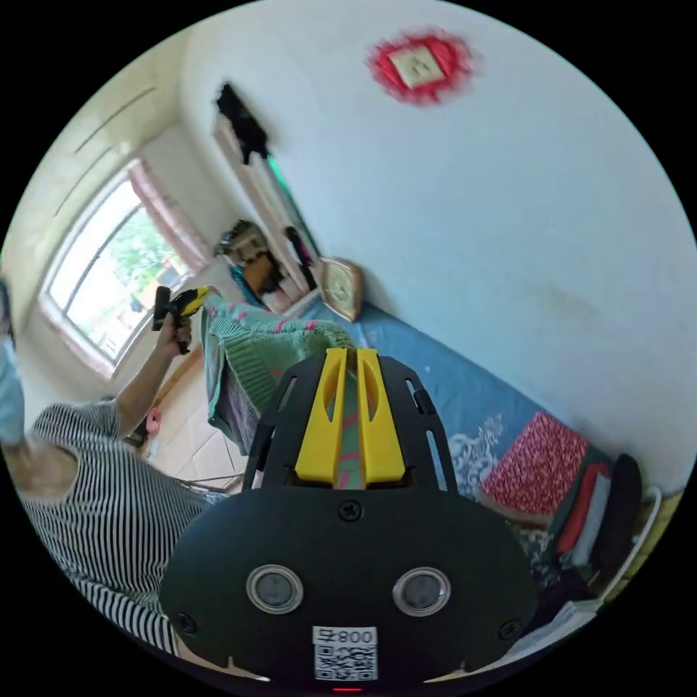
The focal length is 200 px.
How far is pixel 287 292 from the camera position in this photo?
289.4 centimetres

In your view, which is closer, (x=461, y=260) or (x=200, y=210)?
(x=461, y=260)

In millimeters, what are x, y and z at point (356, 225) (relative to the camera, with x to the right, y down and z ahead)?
(25, -700, 979)

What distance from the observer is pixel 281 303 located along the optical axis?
289.6cm

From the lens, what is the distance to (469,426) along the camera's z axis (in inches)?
32.74

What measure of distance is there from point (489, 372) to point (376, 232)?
0.931 metres

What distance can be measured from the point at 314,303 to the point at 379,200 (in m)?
1.138

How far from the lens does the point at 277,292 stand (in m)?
2.922

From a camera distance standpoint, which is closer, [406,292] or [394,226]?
[394,226]

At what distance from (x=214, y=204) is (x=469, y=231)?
3692 millimetres

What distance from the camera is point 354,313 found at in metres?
1.443

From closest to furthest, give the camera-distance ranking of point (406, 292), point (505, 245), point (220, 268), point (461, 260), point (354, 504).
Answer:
point (354, 504) < point (505, 245) < point (461, 260) < point (406, 292) < point (220, 268)

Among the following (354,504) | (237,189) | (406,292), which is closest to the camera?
(354,504)

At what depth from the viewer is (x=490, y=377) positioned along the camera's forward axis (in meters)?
0.921

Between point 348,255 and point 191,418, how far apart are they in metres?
3.161

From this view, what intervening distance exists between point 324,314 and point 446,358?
1011 mm

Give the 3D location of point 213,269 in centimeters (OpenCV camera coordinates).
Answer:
(-236.8, -144.8, 284.2)

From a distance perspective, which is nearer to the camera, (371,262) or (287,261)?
(371,262)

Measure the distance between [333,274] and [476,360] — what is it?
1.138 meters

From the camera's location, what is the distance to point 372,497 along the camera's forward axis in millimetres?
48

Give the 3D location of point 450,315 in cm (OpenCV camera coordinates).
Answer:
(49.4, -19.5, 93.6)

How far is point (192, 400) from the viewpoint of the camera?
2.708m

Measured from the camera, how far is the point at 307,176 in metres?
0.899
